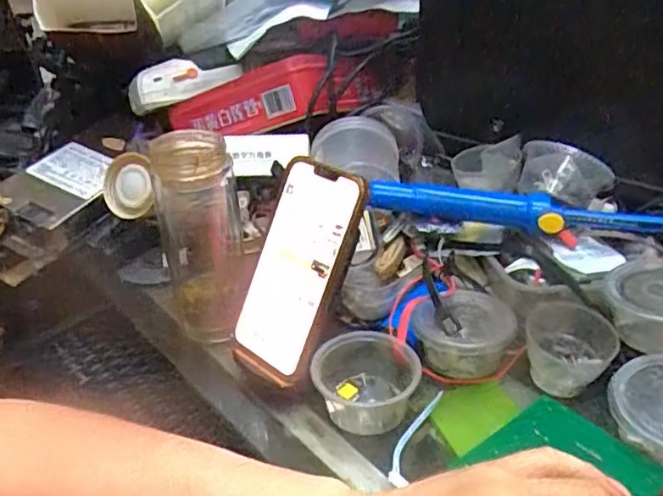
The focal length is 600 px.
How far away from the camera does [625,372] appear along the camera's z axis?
1.378 feet

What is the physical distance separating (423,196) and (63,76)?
0.527 meters

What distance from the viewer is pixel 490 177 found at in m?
0.560

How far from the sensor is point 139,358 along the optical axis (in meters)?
0.677

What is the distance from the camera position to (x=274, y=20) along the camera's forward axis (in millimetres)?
653

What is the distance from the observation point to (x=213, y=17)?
2.316 ft

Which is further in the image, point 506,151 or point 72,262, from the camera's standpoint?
point 72,262

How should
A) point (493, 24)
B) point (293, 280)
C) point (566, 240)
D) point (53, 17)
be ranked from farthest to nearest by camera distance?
point (53, 17) > point (493, 24) > point (566, 240) > point (293, 280)

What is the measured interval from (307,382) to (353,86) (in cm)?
33.9

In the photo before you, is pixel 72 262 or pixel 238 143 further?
pixel 72 262

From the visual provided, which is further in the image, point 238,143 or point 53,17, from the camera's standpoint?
point 53,17

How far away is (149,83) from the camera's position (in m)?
0.677

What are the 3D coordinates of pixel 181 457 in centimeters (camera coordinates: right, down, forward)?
(-8.2, 11.5, 33.0)

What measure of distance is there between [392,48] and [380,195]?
0.187m

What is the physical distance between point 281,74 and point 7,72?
50.3 centimetres

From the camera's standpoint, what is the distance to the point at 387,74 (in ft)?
2.175

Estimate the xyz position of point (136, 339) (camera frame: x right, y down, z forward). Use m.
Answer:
(-0.225, 0.106, 0.692)

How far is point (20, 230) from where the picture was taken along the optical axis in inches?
25.01

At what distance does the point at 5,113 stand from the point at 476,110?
68.9 cm

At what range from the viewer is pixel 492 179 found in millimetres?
561

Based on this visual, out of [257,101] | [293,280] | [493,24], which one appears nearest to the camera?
[293,280]

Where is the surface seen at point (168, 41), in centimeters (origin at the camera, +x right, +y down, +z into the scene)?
(-19.2, -24.4, 70.4)

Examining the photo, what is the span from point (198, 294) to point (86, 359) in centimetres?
24.5
